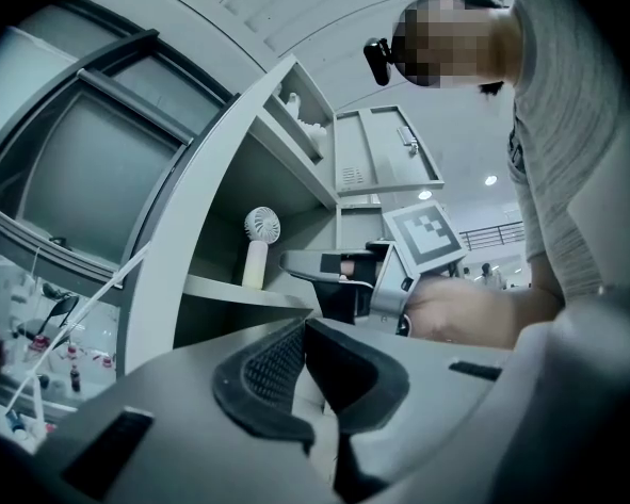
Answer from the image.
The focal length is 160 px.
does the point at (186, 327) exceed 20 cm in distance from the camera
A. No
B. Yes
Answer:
B.
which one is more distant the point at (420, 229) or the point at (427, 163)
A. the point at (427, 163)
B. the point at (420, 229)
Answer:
A.
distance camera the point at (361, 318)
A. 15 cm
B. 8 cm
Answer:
A.
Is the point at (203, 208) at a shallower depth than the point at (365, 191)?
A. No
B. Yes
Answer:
B.
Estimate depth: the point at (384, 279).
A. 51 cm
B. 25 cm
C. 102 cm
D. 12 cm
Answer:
D.
